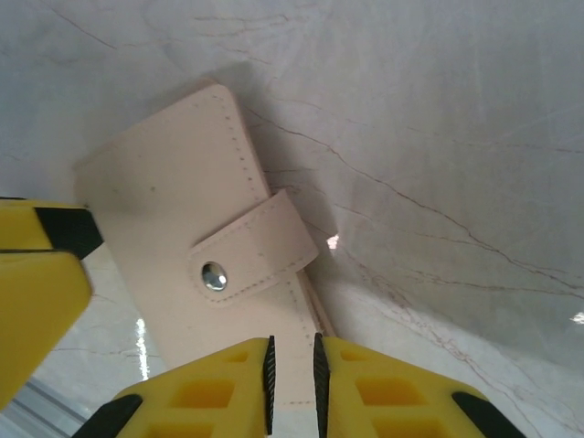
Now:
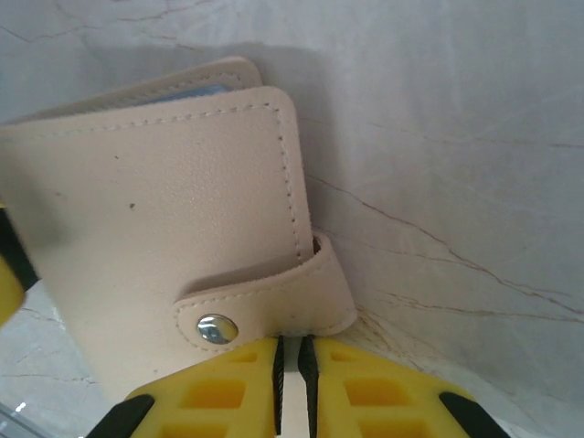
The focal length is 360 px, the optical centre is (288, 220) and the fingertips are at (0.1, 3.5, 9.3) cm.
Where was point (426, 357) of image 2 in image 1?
[444, 327]
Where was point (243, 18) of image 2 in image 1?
[308, 39]
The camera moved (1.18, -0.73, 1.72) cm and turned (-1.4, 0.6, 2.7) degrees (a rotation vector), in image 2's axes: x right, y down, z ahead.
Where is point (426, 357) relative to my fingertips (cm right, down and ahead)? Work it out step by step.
In image 1: (444, 327)
Lens distortion: small
Without the rotation = (444, 327) rotated by (1.4, -0.6, -2.7) degrees = (443, 310)
Shift in y = 310 - 357 = -47 px
Pixels from centre = 310 - 220 = 90 px
Depth = (focal length * move down - pixels from centre * move ahead) / shift = (360 * (-0.73) - 90 * 1.72) / (-47) = (-262.8 - 154.8) / (-47) = -417.6 / (-47) = 8.9 cm
Right of the camera = (x - centre x) * depth / focal length = (426 - 288) * 8.9 / 360 = 3.4 cm
Down from the camera = (y - centre y) * depth / focal length = (357 - 220) * 8.9 / 360 = 3.4 cm
From the fingertips = (right, down, depth) - fingertips = (3.4, 3.4, 8.9) - (0.1, 3.5, 9.3) = (3.3, -0.1, -0.4) cm
Between the fingers? maybe
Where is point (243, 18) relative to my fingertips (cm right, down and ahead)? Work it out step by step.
In image 1: (308, 39)
Lens distortion: small
Without the rotation = (308, 39) rotated by (1.4, -0.6, -2.7) degrees = (296, 27)
Shift in x = 296 - 243 = 53 px
Pixels from centre = 296 - 288 = 8 px
Depth = (focal length * move right - pixels from centre * move ahead) / shift = (360 * 1.18 - 8 * 1.72) / 53 = (424.8 - 13.76) / 53 = 411.04 / 53 = 7.8 cm
Right of the camera = (x - centre x) * depth / focal length = (243 - 288) * 7.8 / 360 = -1.0 cm
Down from the camera = (y - centre y) * depth / focal length = (18 - 220) * 7.8 / 360 = -4.4 cm
From the fingertips = (right, down, depth) - fingertips = (-1.0, -4.4, 7.8) - (0.1, 3.5, 9.3) = (-1.1, -7.9, -1.5) cm
Between the fingers? no
